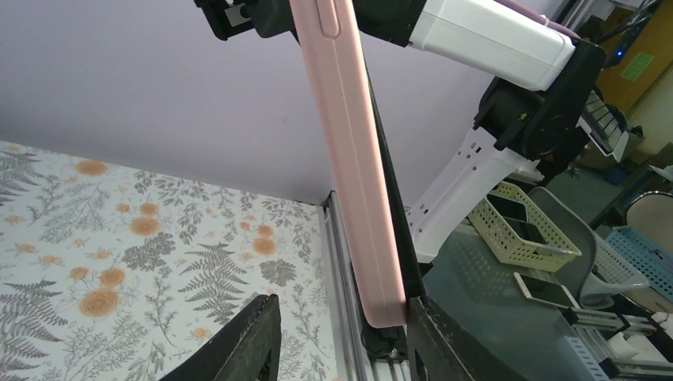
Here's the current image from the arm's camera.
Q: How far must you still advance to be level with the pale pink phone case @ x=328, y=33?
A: 0.6 cm.
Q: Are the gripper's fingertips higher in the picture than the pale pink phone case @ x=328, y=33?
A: No.
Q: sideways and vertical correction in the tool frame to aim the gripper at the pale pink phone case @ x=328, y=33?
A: Left by 0.4 cm, up by 7.1 cm.
